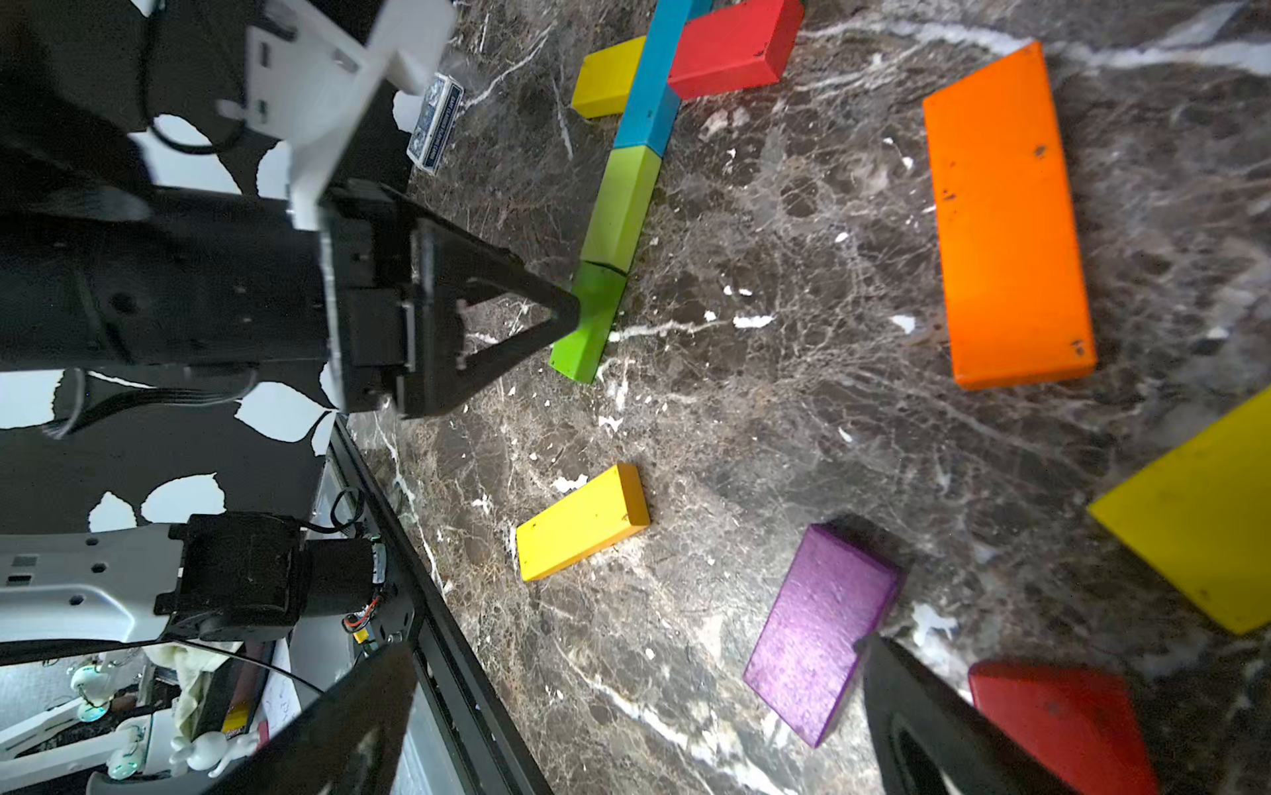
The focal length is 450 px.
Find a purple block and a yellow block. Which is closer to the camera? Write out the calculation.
Purple block: at (841, 586), depth ≈ 14.0 cm
Yellow block: at (602, 515), depth ≈ 21.7 cm
Comparison: 14.0 < 21.7
Answer: purple block
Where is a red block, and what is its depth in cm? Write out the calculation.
Pixel: (739, 42)
Opposite edges: (675, 58), (796, 34)
Span in pixels = √((796 - 675)² + (58 - 34)²) = 123 px
Actual span ≈ 6.0 cm
Depth = focal length × actual span / span in pixels = 450 × 6.0 / 123 = 22.0 cm
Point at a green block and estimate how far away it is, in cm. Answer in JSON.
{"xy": [633, 167], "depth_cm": 24.0}
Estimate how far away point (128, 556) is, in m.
0.297
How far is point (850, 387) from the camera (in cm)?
16.0
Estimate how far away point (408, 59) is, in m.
0.152
